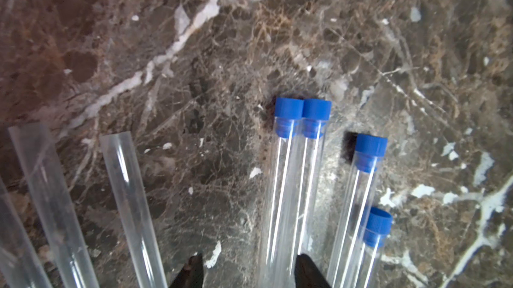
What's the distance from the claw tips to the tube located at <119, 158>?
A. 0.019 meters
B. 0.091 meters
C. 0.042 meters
B.
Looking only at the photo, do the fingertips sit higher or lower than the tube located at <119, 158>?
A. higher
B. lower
B.
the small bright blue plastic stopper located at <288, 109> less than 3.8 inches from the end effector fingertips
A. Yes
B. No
A.
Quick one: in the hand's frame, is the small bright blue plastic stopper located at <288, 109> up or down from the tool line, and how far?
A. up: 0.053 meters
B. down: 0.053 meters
A.
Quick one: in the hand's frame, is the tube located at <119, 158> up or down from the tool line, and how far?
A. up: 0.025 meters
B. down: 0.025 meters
A.
